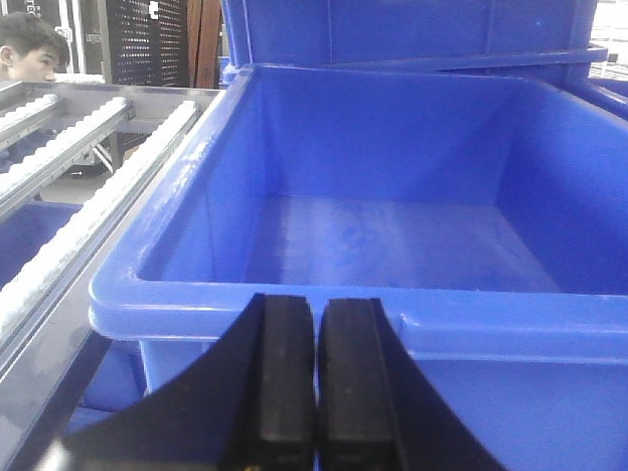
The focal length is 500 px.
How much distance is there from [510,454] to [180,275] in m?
0.175

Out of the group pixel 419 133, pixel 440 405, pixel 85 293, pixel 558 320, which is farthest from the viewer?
pixel 419 133

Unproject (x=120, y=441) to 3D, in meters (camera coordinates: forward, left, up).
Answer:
(0.064, 0.024, -0.026)

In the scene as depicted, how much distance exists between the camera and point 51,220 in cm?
103.7

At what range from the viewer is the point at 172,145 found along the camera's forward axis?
0.905 m

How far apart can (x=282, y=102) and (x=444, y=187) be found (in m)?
0.239

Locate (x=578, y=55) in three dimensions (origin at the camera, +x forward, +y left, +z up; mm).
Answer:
(607, -322, 220)

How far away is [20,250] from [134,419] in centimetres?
111.6

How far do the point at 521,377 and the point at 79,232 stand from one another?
1.734ft

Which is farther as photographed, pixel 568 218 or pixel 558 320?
pixel 568 218

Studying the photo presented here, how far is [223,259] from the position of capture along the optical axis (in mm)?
379

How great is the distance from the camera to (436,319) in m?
0.177

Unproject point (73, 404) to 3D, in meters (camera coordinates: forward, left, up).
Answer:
(0.353, 0.169, -0.118)

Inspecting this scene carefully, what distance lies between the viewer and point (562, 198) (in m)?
0.507

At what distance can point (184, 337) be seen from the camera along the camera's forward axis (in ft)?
0.600

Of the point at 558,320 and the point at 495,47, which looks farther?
the point at 495,47

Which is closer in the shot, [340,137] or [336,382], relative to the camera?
[336,382]

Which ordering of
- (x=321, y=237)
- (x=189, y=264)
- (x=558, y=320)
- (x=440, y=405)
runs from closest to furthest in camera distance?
(x=440, y=405) < (x=558, y=320) < (x=189, y=264) < (x=321, y=237)

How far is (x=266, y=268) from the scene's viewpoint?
0.514m

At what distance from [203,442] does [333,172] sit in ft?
1.942

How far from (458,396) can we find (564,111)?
0.407 meters

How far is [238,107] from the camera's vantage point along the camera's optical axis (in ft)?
1.433

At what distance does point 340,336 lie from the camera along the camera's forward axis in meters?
0.098
